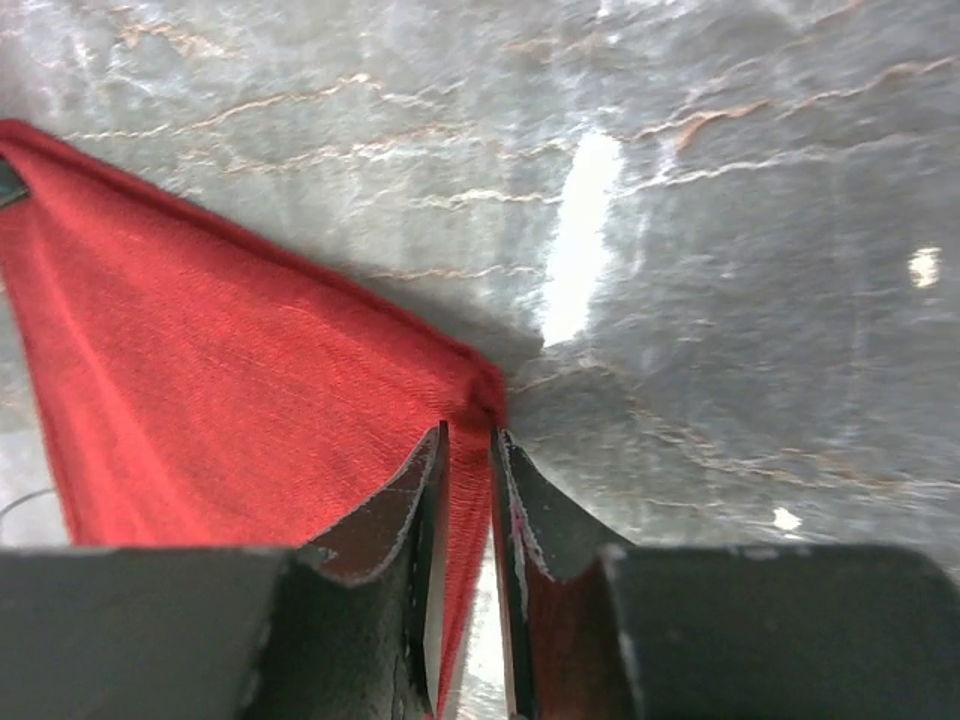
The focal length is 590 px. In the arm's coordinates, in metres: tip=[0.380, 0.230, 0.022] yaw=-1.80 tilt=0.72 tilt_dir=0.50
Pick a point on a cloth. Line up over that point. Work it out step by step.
Cloth: pixel (231, 393)
Spot straight below the gripper: (483, 432)
Error right in the image: about -0.102 m
Error up in the image: about -0.011 m, after correcting for the viewing angle (in raw pixels, the point is above the landing spot)
Image right, in the arm's axes = (cos(yaw), sin(yaw)) = (cos(-1.80), sin(-1.80)) = (-0.227, -0.974)
Image up, in the arm's axes = (-sin(yaw), cos(yaw)) = (0.974, -0.227)
Move = error right * image right + error up * image up = -0.102 * (-0.227, -0.974) + (-0.011) * (0.974, -0.227) = (0.012, 0.102) m
Goal = tip + move = (0.380, 0.230) + (0.012, 0.102) = (0.392, 0.332) m
Length of the move = sqrt(0.012^2 + 0.102^2) = 0.103 m
Lined up before moving (within 0.02 m)? 0.103 >= 0.02, so no
